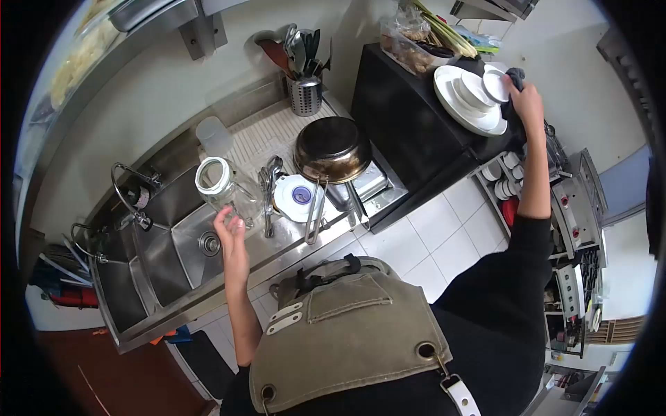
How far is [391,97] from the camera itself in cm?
71.0

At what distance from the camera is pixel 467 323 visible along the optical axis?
0.198 m

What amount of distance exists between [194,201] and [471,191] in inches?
77.88

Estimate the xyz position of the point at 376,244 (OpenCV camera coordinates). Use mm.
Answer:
(270, 269, 1449)

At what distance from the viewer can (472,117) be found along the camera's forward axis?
40.3 centimetres

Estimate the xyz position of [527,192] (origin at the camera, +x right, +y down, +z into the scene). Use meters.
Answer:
(0.316, -0.022, 0.249)

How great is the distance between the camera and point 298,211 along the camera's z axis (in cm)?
57.1

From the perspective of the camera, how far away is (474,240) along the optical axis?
1.482 metres

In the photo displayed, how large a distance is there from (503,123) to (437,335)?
20.46 inches

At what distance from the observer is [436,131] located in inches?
25.60

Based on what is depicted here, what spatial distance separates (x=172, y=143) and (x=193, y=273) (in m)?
0.605

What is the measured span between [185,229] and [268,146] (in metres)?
0.633

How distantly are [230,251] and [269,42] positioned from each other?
1.741 feet

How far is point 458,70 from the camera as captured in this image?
497 mm

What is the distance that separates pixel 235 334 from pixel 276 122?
679 millimetres

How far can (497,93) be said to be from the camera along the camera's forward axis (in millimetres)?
271

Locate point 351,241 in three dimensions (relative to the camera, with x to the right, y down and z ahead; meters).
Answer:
(0.091, 0.240, 1.428)

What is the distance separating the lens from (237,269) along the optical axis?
0.298 metres
